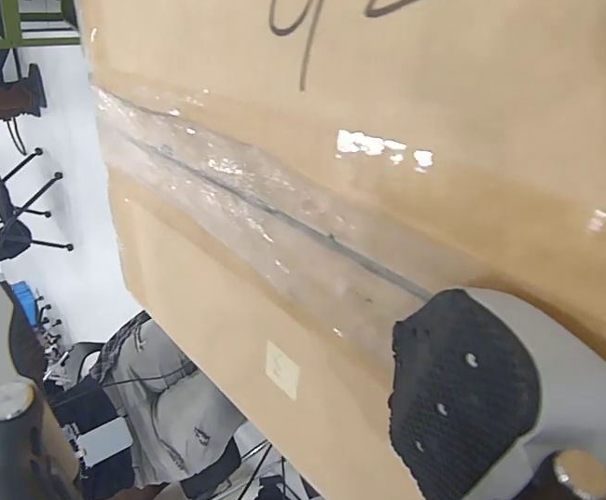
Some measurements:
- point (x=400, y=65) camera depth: 3.7 inches
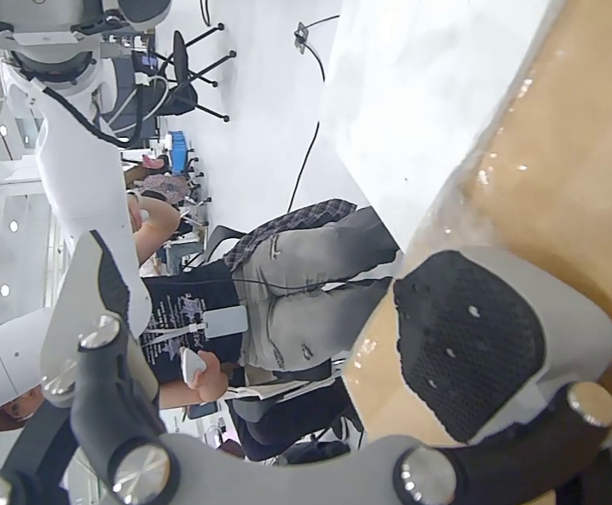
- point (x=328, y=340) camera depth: 35.2 inches
